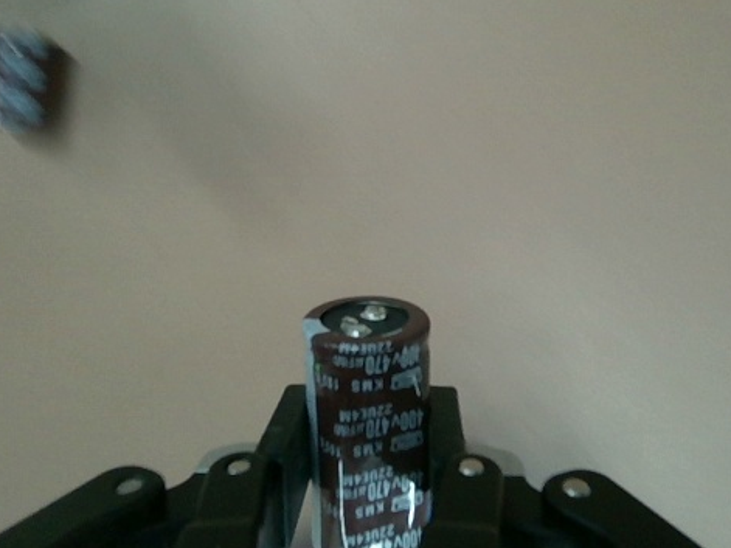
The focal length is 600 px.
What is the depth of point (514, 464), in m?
0.330
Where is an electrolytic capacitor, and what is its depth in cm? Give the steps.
Position in the image: (368, 410)
Edges: (310, 439), (425, 437)
Span in the image = sqrt((425 - 310)**2 + (439 - 437)**2) = 115 px
Real span ~ 2.6 cm
Depth = focal length * real span / span in the image = 600 * 2.6 / 115 = 13.6 cm
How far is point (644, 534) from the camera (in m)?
0.096
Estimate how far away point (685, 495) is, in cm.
35.4
